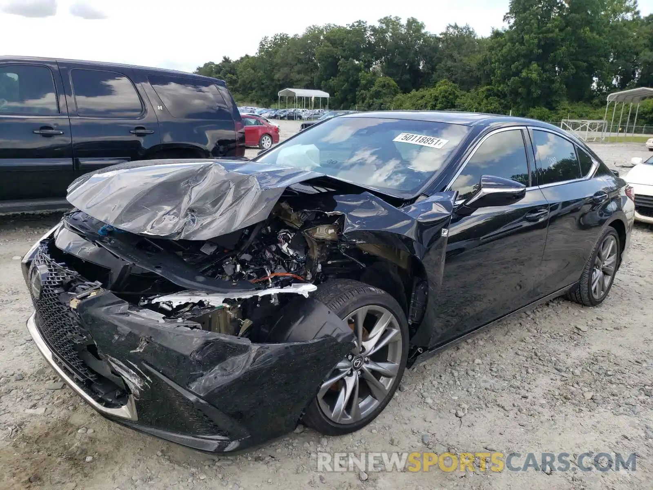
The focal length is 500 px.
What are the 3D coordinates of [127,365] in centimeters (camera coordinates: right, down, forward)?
(-80, 48, 200)

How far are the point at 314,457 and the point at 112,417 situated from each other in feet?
3.29

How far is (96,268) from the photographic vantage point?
2514 mm

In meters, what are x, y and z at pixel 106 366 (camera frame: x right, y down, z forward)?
(-0.98, 0.54, 2.21)

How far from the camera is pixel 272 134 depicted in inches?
781

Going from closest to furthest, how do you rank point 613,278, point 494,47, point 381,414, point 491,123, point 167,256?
point 167,256, point 381,414, point 491,123, point 613,278, point 494,47

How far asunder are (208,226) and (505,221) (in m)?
1.98

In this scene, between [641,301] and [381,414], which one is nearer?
[381,414]

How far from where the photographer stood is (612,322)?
178 inches

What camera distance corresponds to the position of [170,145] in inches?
255

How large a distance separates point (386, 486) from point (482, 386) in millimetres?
1218

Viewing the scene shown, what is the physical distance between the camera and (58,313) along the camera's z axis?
7.52ft

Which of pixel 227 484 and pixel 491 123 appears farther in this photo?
pixel 491 123

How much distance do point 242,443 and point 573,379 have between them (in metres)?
2.51

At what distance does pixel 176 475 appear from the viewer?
2354 mm

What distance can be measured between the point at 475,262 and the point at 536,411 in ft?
3.27

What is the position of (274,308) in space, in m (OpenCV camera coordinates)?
(-0.25, 0.31, 2.41)

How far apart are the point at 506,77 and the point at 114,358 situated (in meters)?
57.1

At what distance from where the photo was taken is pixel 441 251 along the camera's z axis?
283 cm

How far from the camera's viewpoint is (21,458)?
7.77 feet

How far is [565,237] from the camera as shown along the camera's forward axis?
391 cm

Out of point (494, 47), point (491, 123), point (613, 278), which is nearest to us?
point (491, 123)

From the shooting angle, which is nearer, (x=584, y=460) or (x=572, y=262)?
(x=584, y=460)
